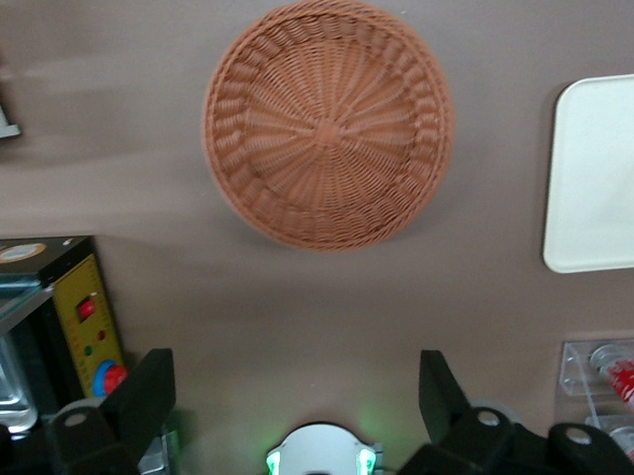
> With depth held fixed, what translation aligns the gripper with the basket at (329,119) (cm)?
Right by 1.3 cm; up by 11.9 cm
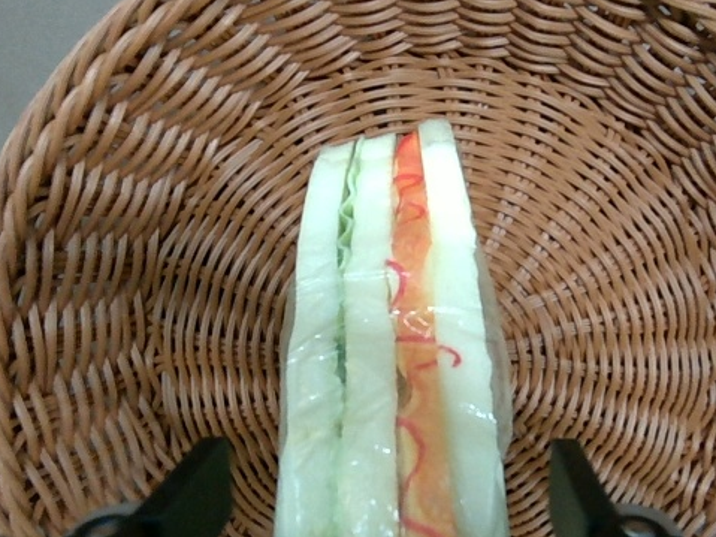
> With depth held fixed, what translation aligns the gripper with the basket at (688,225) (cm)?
Right by 10.6 cm; up by 5.8 cm
